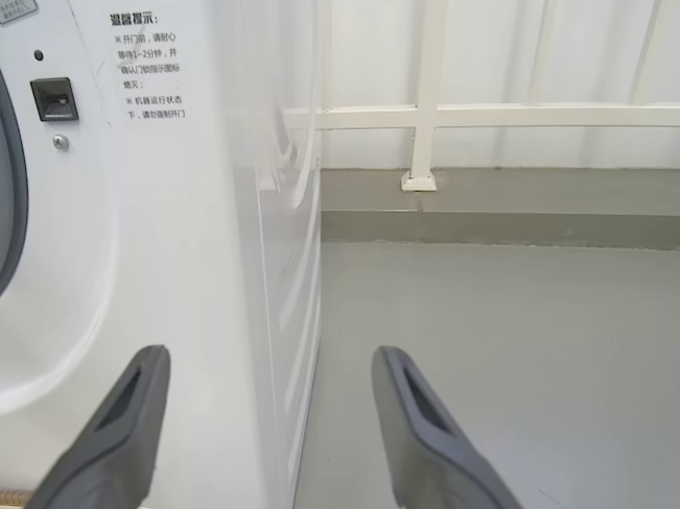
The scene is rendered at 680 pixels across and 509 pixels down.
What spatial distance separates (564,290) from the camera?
39.67 inches

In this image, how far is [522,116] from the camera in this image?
3.923 feet

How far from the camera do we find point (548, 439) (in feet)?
2.23

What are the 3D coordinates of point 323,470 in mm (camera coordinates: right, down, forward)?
(-20, 269, 616)

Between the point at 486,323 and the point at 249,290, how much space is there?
2.249 feet

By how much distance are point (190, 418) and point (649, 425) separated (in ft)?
2.08

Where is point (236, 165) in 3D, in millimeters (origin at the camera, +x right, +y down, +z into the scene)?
(-55, -47, 268)

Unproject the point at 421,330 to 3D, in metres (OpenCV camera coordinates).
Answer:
(0.133, 0.129, 0.891)

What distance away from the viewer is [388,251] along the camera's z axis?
1151 mm

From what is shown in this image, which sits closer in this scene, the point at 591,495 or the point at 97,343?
the point at 97,343

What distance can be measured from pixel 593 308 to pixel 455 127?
55.6cm

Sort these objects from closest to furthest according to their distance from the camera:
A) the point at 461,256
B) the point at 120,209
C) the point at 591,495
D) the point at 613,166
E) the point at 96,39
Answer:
1. the point at 96,39
2. the point at 120,209
3. the point at 591,495
4. the point at 461,256
5. the point at 613,166

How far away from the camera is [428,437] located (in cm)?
8.3

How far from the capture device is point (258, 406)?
1.114ft

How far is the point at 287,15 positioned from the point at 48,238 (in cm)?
23.2

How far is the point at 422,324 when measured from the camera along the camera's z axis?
2.961ft

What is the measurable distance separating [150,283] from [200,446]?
0.14 m

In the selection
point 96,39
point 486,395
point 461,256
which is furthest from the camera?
point 461,256

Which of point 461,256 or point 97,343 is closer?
point 97,343

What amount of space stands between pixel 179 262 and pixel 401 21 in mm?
1031

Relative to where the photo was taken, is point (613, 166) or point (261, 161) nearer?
point (261, 161)

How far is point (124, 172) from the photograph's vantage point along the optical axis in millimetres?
259

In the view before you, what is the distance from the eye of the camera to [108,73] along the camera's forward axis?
0.24m
